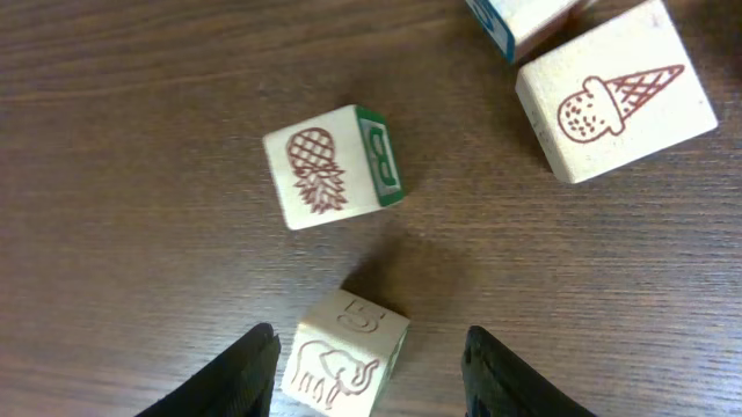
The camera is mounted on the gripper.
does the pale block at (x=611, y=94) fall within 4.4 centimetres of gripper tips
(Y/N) N
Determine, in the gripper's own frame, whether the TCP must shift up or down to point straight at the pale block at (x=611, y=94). up
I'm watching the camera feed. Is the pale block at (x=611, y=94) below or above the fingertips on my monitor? above
